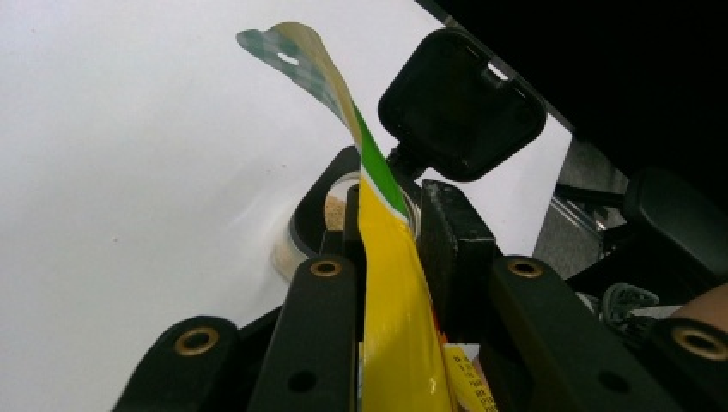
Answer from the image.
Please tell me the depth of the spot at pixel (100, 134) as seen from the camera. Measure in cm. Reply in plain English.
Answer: Estimated at 24.5 centimeters.
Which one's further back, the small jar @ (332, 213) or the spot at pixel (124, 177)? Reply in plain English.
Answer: The spot at pixel (124, 177), by depth.
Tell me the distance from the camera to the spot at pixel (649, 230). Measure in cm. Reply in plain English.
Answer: Looks like 33.2 centimeters.
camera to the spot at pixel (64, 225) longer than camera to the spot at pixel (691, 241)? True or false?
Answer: False.
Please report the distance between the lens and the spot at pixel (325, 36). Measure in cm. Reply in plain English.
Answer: The spot at pixel (325, 36) sits about 34.7 centimeters away.
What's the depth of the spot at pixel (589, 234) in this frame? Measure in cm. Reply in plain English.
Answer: Roughly 135.7 centimeters.
